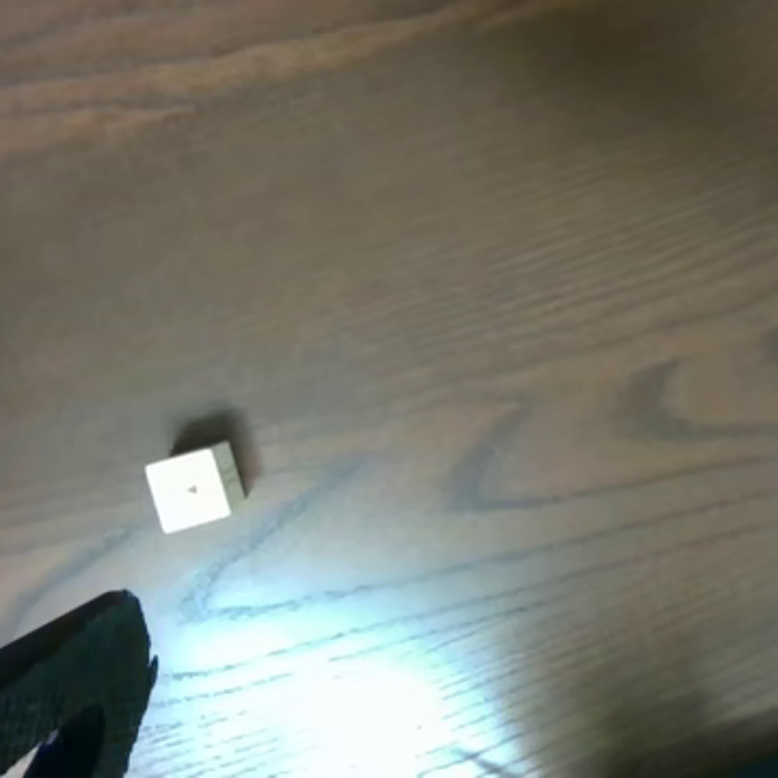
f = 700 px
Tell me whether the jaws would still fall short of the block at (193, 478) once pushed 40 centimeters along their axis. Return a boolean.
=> False
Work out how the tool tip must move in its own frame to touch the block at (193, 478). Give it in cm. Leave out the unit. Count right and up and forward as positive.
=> [-12.4, -9.1, 18.5]
